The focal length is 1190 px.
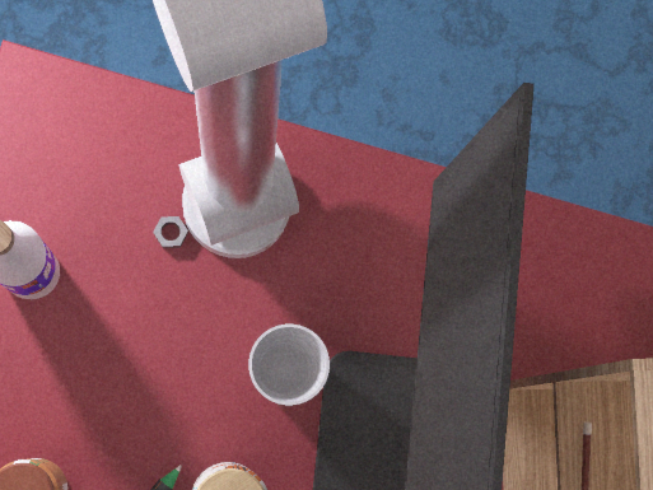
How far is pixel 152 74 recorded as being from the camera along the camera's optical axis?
2.117 metres

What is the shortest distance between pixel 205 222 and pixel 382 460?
327 millimetres

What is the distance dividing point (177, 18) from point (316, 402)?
0.621 metres

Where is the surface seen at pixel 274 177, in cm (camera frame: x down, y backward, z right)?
(-6.7, -117.9, -5.2)

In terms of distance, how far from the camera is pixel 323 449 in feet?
4.165

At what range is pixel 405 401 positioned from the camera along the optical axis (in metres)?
1.287

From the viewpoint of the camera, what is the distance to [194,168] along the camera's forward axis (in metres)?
1.181

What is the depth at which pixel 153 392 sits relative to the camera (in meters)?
1.271

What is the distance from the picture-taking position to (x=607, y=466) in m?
1.092

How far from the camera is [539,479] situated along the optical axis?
1.289m

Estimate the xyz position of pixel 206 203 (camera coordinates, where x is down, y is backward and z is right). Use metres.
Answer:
(-0.041, -1.168, -0.117)

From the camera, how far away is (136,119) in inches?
51.79

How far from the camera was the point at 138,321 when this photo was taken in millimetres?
1281

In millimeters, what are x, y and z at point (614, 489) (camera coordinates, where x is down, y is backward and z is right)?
(226, -1089, 266)
